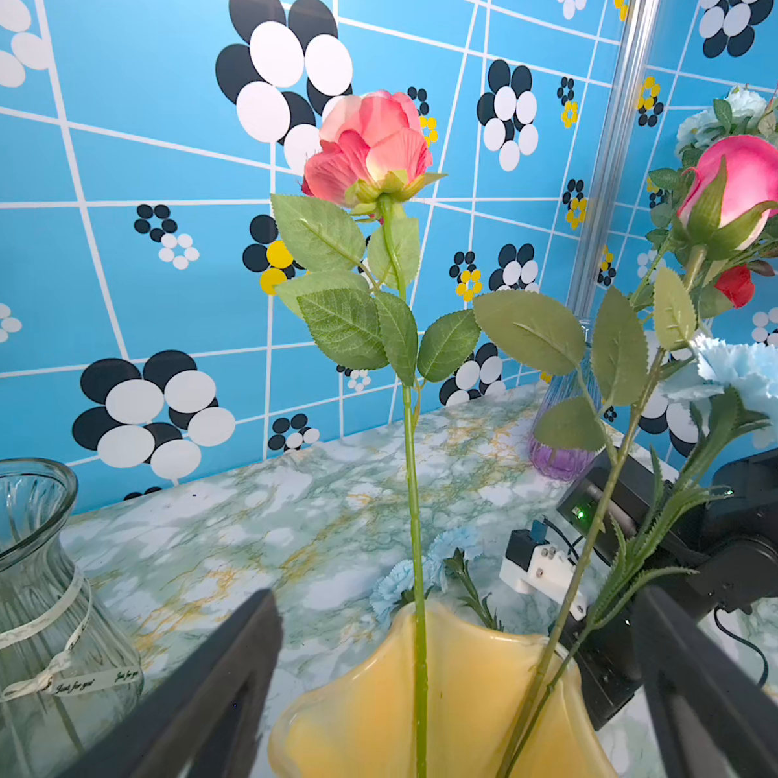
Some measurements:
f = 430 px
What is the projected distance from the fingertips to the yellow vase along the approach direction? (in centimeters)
The yellow vase: 4.0 cm.
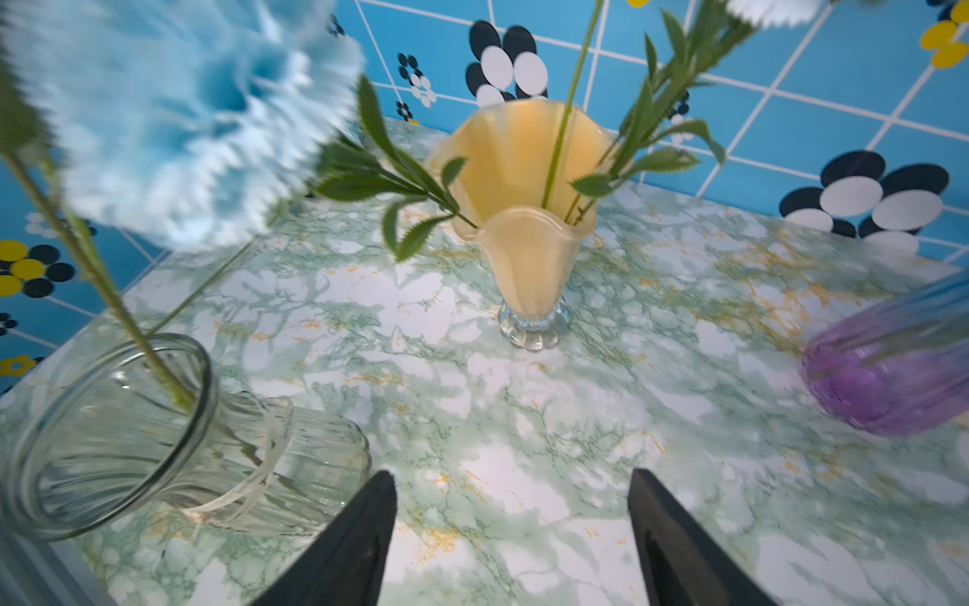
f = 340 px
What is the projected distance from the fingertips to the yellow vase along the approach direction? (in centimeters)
The yellow vase: 16.4 cm.
